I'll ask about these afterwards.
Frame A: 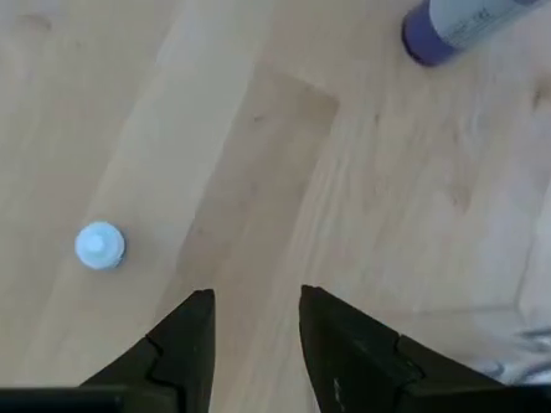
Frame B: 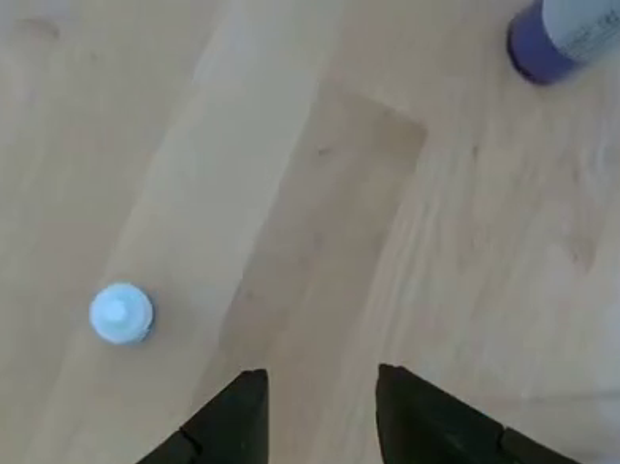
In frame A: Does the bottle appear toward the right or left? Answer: Right
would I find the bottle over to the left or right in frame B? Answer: Right
